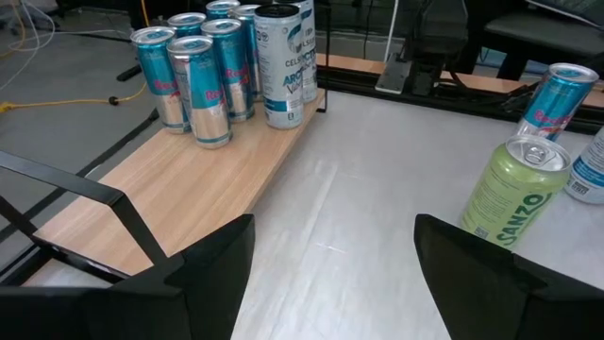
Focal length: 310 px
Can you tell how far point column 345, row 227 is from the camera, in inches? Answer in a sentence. Point column 345, row 227 sits 15 inches from the camera.
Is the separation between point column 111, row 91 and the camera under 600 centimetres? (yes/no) yes
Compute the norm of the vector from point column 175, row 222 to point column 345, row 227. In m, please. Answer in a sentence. Point column 175, row 222 and point column 345, row 227 are 0.19 metres apart.
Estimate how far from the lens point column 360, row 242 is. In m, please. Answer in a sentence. Point column 360, row 242 is at a depth of 0.36 metres.
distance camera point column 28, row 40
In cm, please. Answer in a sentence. Measured from the camera, point column 28, row 40 is 327 centimetres away.
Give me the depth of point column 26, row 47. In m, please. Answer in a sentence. From the viewpoint of this photo, point column 26, row 47 is 3.11 metres away.
